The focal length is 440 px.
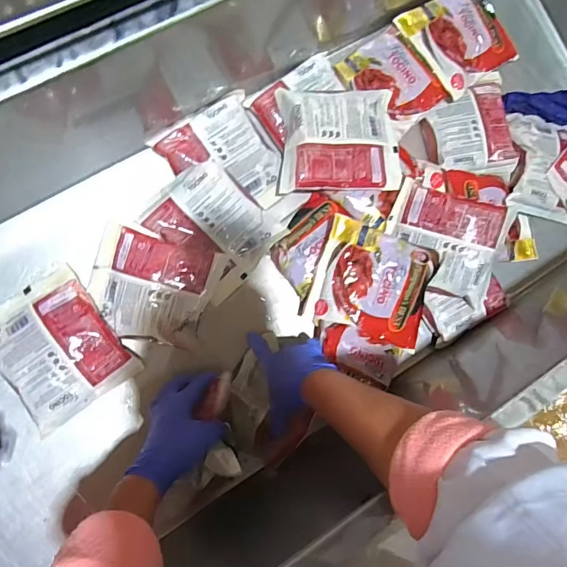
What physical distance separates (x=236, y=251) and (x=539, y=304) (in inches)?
18.41

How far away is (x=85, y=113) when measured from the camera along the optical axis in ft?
1.849

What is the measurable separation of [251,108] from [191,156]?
111 millimetres

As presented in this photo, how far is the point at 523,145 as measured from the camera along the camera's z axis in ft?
2.152

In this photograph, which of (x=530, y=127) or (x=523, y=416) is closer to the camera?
(x=523, y=416)

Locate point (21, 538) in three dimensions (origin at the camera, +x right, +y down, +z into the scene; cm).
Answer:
(-33.8, 32.8, 56.2)

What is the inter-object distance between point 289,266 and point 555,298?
1.382 feet

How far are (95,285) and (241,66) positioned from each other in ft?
1.180

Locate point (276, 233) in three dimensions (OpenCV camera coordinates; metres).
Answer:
(-0.010, -0.070, 0.608)

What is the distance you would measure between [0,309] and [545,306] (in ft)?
2.530

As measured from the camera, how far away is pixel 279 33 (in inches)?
23.59

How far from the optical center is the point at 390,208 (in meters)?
0.613

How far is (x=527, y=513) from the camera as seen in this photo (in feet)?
0.771

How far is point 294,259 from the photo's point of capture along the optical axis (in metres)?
0.606

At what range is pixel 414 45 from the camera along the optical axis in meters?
0.636

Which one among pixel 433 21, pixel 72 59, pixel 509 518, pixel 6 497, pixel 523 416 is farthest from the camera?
pixel 433 21

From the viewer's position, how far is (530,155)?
65.2 centimetres

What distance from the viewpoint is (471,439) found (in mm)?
305

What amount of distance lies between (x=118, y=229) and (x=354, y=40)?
435mm

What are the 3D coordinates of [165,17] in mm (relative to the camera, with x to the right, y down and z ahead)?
(-104, -234, 383)

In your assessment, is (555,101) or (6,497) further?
(555,101)

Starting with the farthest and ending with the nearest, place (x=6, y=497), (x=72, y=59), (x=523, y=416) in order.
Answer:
(x=6, y=497) > (x=523, y=416) > (x=72, y=59)

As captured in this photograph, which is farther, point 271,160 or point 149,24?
point 271,160
